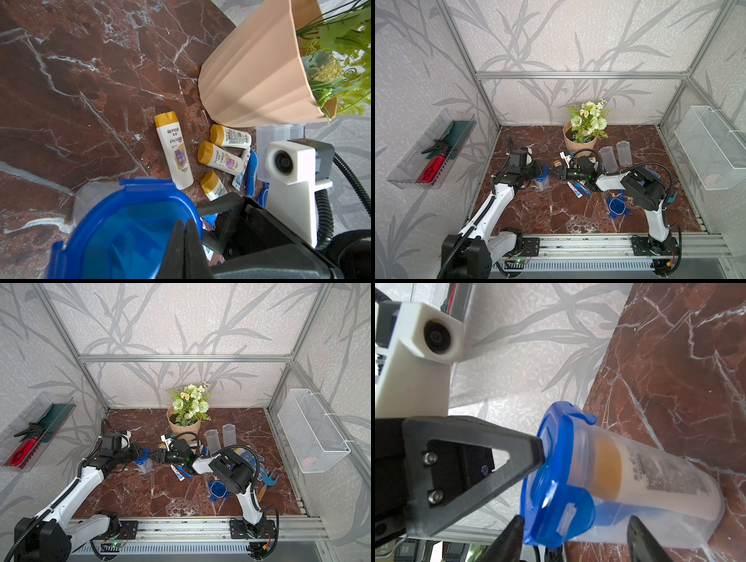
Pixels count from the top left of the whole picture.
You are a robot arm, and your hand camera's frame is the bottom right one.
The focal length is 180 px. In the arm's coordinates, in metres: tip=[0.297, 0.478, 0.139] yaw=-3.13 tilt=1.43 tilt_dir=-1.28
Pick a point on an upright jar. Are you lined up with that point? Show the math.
Upright jar: pixel (657, 488)
Spot straight below the gripper: (732, 551)
Error right in the image: about 0.012 m (measured parallel to the ground, though from here the point appears left of the landing spot)
Error up in the image: about 0.025 m
Image right, in the arm's axes = (cos(yaw), sin(yaw)) = (cos(-3.13), sin(-3.13)) = (-1.000, -0.012)
Image up, in the arm's axes = (-sin(yaw), cos(yaw)) = (0.012, -1.000)
Move = error right * image right + error up * image up = 0.012 * (-1.000, -0.012) + 0.025 * (0.012, -1.000) = (-0.012, -0.025) m
Target = tip + move = (0.297, 0.478) + (-0.012, -0.025) = (0.285, 0.453) m
Distance to move = sqrt((-0.012)^2 + (-0.025)^2) = 0.028 m
Lined up (within 0.02 m)? 0.028 >= 0.02, so no
